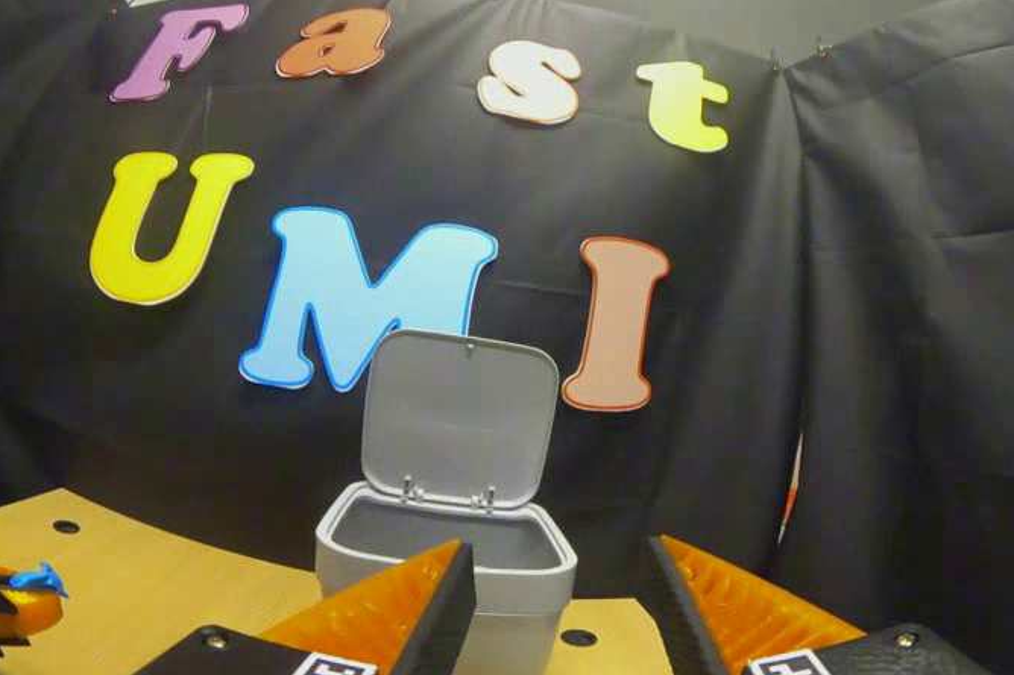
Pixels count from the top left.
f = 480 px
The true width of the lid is 19.5 cm.
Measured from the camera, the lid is 47.4 cm away.
